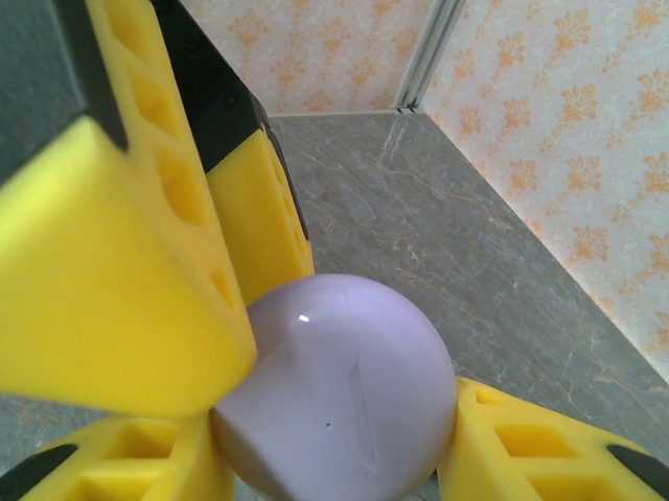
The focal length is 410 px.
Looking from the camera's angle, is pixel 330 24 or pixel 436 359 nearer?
pixel 436 359

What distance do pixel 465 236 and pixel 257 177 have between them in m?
0.485

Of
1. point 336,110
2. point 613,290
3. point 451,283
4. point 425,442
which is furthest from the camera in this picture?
point 336,110

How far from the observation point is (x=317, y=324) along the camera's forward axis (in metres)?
0.072

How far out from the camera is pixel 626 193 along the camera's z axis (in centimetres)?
50.6

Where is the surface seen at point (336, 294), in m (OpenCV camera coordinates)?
(0.000, 0.009, 0.074)

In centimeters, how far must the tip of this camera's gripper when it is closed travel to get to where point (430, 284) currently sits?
40.3

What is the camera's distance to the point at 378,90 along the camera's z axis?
0.782 meters

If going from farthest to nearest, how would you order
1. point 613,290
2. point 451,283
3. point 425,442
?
point 613,290 → point 451,283 → point 425,442

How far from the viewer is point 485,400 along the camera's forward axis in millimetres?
80

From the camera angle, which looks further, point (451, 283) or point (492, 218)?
point (492, 218)

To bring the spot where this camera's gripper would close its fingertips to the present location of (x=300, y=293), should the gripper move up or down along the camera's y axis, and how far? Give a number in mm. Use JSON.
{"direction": "up", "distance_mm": 27}

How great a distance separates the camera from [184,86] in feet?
0.329

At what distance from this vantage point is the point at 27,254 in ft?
0.131

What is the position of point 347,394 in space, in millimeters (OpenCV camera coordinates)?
(2, 26, 72)

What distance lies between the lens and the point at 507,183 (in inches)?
25.85

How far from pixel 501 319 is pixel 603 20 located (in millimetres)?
391

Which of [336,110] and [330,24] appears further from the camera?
[336,110]

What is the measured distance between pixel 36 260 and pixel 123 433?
0.133 feet

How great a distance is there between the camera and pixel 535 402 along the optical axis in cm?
41.3

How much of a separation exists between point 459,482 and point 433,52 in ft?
2.580

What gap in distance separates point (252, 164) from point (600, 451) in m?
0.096

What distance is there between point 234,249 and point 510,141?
2.062 feet

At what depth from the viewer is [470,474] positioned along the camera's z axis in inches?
2.44

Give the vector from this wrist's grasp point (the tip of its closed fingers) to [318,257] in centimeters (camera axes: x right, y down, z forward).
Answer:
(-2.4, -2.4, 37.3)

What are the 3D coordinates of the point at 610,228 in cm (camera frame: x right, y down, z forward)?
(35.5, -2.5, 52.8)

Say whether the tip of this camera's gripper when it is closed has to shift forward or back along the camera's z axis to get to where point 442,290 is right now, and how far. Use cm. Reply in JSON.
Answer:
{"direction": "forward", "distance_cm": 38.8}
